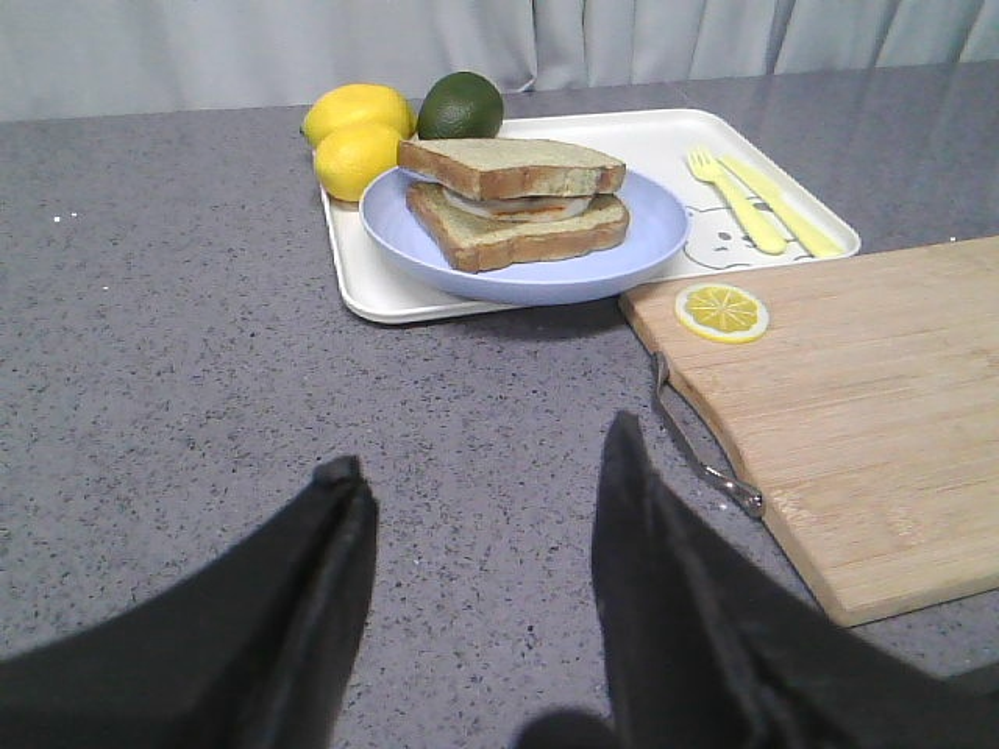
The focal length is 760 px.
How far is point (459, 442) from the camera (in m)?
0.407
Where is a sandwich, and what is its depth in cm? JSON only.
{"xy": [515, 194], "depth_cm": 47.9}
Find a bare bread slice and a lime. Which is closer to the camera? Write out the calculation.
Bare bread slice: pixel (508, 161), depth ≈ 48.7 cm
Lime: pixel (461, 105), depth ≈ 61.4 cm
Comparison: 48.7 < 61.4
Closer: bare bread slice
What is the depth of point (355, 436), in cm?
40.7
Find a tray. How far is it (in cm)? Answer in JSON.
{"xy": [355, 270], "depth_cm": 52.2}
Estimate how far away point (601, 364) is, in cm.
46.2
